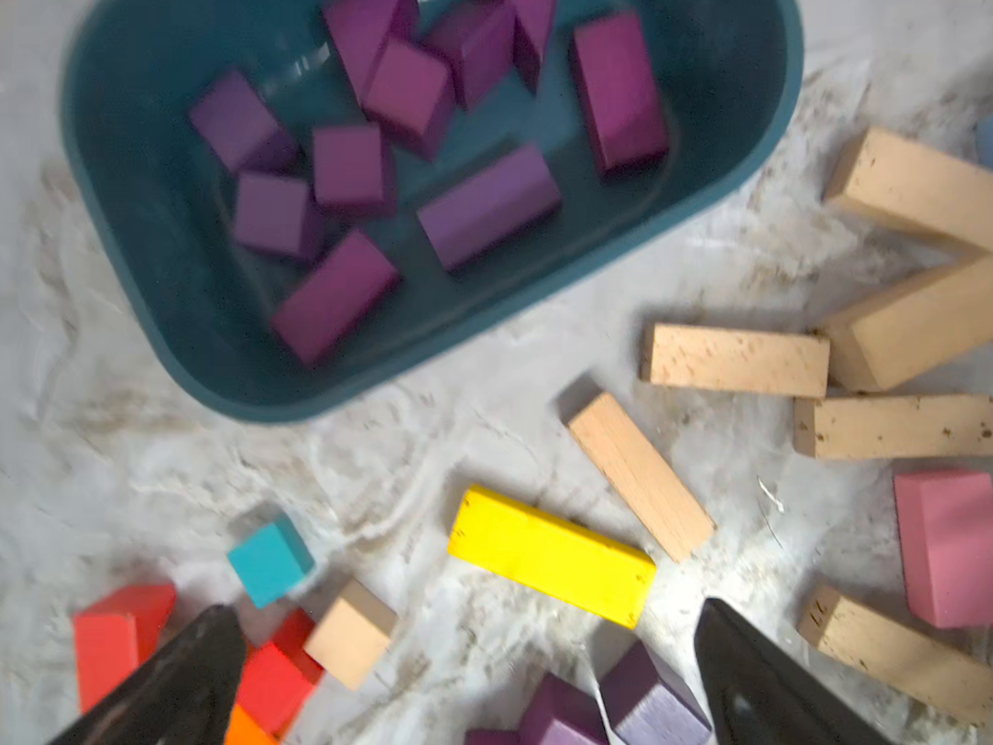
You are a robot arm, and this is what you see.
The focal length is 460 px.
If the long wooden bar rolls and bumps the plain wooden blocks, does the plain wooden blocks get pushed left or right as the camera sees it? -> Right
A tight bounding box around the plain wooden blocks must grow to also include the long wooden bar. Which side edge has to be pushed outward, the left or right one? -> Left
